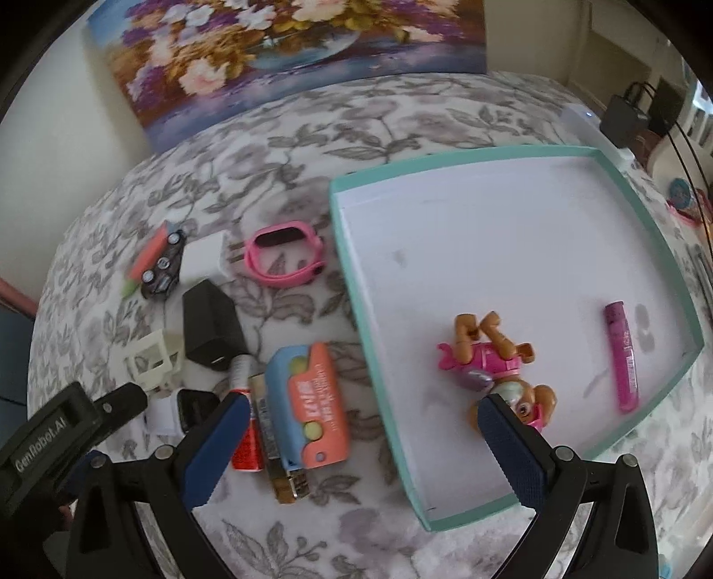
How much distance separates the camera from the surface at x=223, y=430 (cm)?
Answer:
~8.0cm
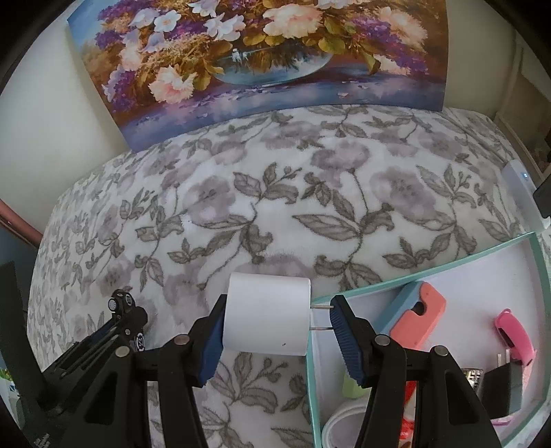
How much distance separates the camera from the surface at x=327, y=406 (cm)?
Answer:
~12.3cm
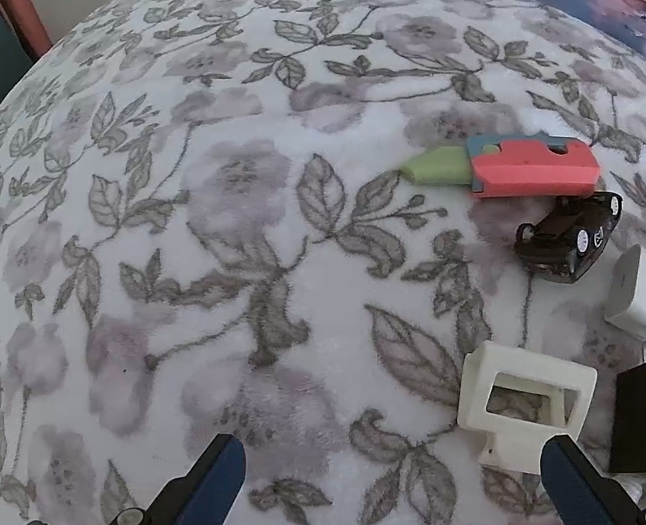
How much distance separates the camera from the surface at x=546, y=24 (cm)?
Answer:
~26.1cm
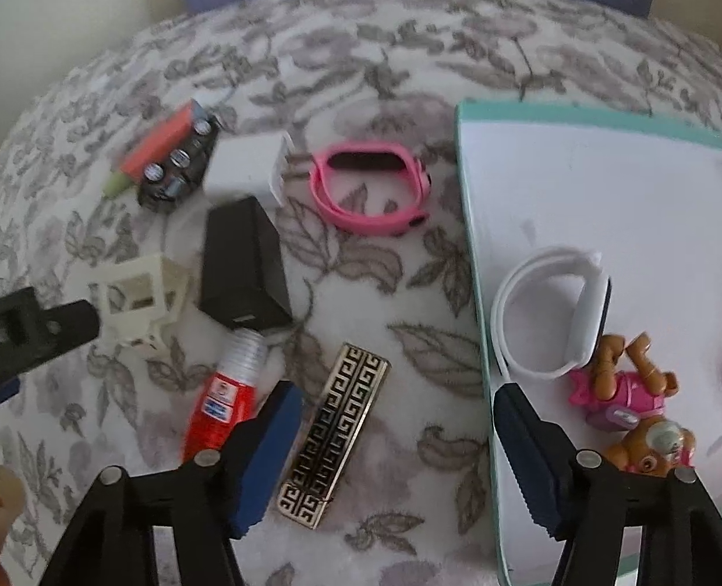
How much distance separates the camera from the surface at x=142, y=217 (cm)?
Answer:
~20.8cm
